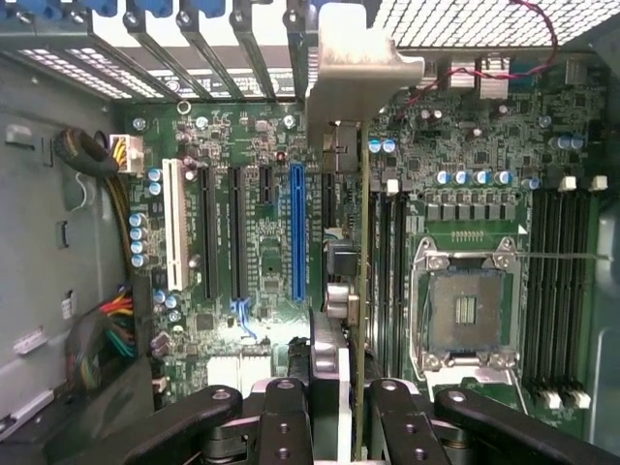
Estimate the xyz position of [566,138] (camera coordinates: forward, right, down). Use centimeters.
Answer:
(24.6, 16.7, -6.4)

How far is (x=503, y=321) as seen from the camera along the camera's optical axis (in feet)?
0.869

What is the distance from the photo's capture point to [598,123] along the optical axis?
0.252 m

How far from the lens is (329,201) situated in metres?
0.256

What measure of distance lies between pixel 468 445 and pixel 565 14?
0.189 m

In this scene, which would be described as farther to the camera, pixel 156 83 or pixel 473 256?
pixel 473 256

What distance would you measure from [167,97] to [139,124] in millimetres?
29

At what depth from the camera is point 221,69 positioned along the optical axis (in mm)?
191

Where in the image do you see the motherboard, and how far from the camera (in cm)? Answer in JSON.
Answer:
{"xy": [251, 252], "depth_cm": 26.1}

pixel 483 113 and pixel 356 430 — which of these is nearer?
pixel 356 430

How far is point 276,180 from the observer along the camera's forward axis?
10.08 inches

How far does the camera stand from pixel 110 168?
21.1cm

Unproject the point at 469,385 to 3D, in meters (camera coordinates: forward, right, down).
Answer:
(0.273, 0.115, 0.107)

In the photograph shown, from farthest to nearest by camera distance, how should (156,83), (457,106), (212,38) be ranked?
(457,106)
(156,83)
(212,38)

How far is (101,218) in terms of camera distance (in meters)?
0.238

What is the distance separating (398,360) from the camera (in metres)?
0.267

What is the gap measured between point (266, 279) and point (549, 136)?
214 mm

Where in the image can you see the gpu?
[360, 291]

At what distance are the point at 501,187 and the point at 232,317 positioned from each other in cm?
20.4
